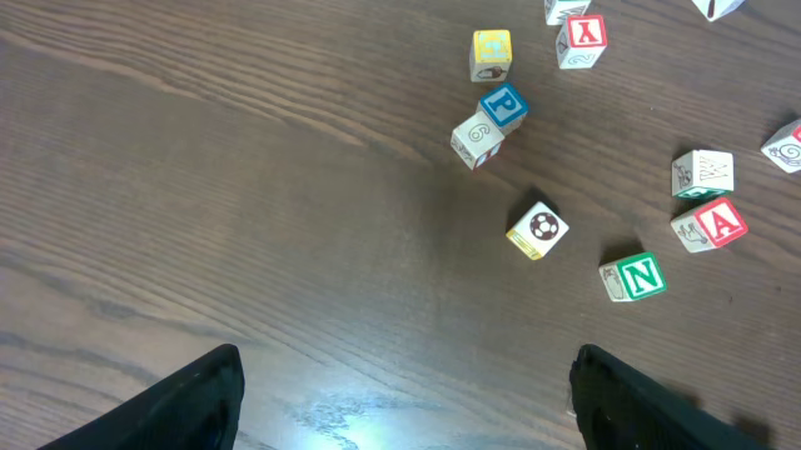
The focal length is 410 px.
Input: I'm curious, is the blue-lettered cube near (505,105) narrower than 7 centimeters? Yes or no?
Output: Yes.
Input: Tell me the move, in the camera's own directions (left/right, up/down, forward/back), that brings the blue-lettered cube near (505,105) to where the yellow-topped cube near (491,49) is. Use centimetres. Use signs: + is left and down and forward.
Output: [0.8, -5.0, 1.1]
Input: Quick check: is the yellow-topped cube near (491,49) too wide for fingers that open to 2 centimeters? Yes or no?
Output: Yes.
